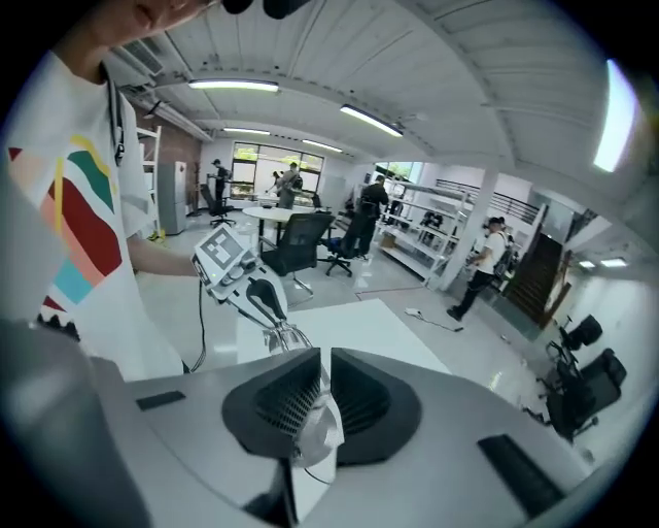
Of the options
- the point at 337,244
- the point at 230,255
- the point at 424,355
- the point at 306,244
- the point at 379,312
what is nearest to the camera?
the point at 230,255

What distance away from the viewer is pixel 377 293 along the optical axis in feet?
7.58

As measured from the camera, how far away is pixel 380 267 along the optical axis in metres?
3.11

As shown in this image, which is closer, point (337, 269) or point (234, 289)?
point (234, 289)

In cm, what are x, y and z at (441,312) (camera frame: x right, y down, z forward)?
(186.9, 69.3, 216.9)

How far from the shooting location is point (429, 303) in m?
2.34

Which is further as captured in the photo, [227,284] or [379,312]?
[379,312]

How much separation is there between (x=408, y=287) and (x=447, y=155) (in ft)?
9.81

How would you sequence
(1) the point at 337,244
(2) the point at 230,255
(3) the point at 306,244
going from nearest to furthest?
(2) the point at 230,255 → (3) the point at 306,244 → (1) the point at 337,244

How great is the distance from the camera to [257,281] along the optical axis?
274mm

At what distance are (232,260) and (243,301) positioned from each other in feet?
0.24

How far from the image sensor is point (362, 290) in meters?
2.30

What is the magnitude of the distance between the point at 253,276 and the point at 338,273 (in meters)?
2.31

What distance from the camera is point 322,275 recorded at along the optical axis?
2408 mm

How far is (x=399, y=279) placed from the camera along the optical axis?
2.81m

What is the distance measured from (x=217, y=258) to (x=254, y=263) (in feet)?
0.22

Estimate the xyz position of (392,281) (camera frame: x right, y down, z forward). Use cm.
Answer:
(121.7, 19.5, 273.9)

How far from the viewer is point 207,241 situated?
0.20 metres

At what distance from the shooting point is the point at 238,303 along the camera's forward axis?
239mm

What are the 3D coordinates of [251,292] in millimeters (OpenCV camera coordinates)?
(-141, 41, 277)

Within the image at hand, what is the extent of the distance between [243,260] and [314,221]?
1.13 m

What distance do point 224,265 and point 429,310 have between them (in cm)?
272.5

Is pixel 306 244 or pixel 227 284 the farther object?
pixel 306 244
